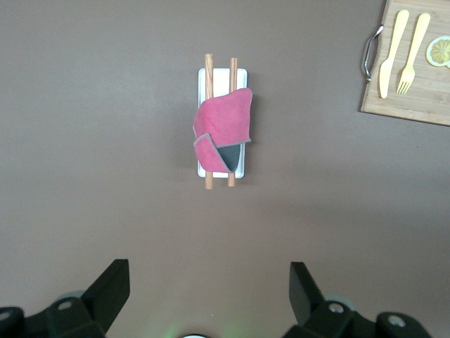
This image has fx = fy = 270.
Please report the distance between the fingertips and the cloth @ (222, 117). In cm, please. Just the number.
36.6

